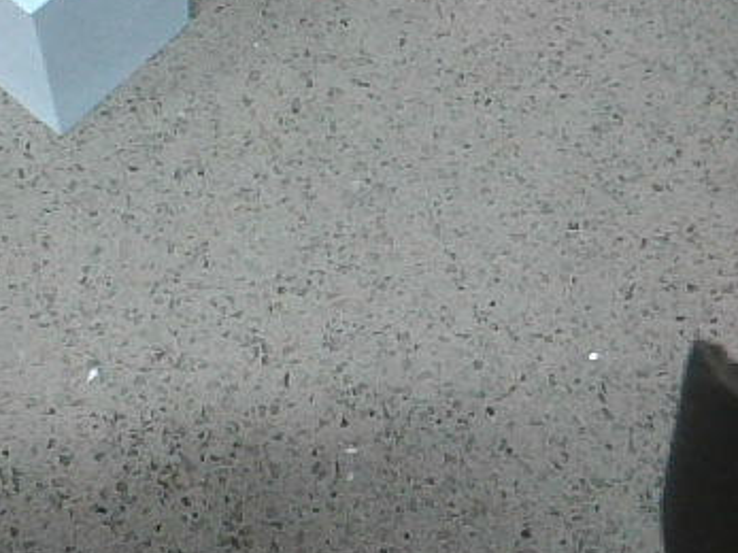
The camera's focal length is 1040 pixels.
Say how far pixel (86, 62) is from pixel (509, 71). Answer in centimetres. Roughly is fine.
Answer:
14 centimetres
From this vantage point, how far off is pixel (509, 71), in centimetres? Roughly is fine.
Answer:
35 centimetres
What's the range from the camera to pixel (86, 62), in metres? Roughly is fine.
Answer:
0.30 metres
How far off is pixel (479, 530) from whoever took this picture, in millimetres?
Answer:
284 millimetres
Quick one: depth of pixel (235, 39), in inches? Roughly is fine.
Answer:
13 inches
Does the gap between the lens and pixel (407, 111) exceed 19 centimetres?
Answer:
yes
